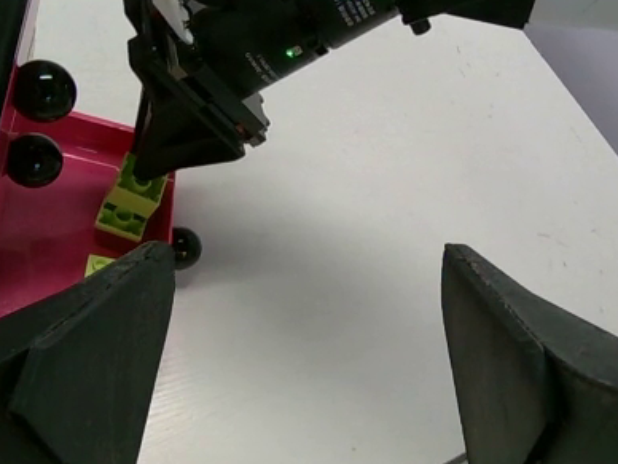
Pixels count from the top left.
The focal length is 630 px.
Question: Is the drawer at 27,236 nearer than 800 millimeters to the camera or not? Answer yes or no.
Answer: Yes.

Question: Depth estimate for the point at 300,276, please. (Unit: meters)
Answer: 0.498 meters.

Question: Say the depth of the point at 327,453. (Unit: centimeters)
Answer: 43.3 centimeters.

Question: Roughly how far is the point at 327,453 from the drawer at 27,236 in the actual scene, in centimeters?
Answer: 24.5 centimeters.

